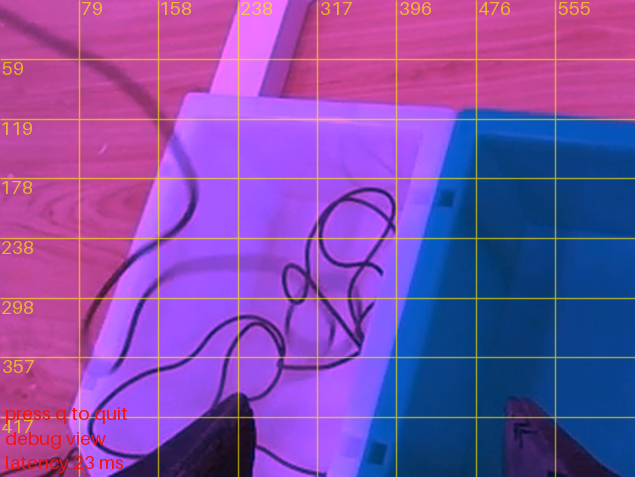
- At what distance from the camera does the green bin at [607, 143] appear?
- 0.265m
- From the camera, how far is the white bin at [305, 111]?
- 0.324m
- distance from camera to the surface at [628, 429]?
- 0.299m
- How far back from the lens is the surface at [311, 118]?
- 0.322m
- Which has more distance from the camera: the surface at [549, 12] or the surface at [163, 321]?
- the surface at [549, 12]
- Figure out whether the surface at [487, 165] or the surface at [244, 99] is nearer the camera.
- the surface at [487, 165]
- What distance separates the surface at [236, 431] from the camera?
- 0.129m
